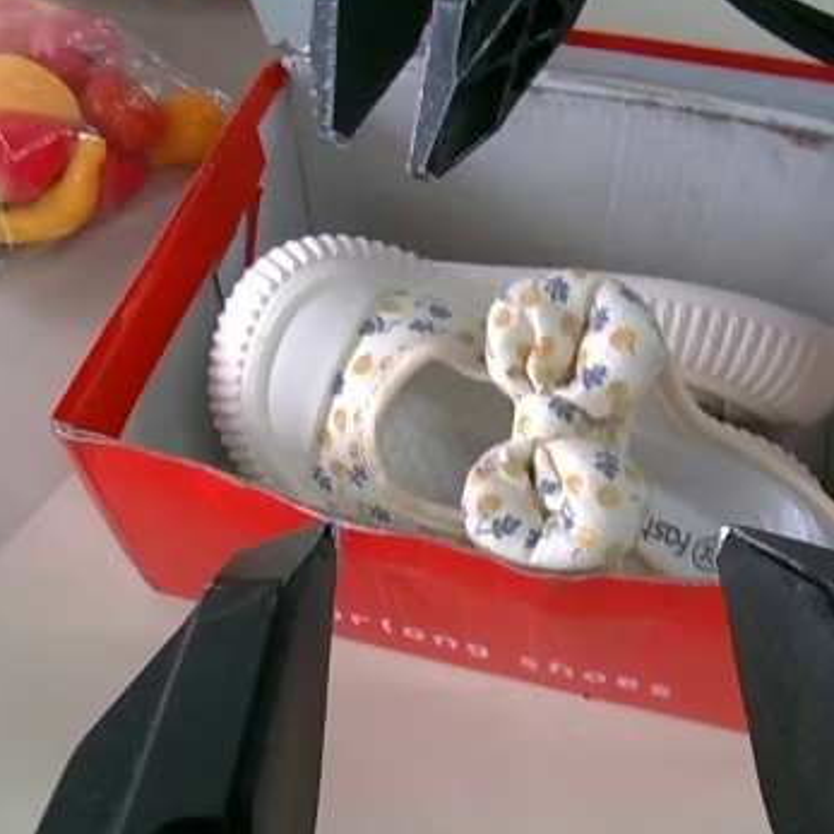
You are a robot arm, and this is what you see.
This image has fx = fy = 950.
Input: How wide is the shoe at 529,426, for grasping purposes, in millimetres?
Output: 60 millimetres
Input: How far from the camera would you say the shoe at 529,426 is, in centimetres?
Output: 19.0 centimetres
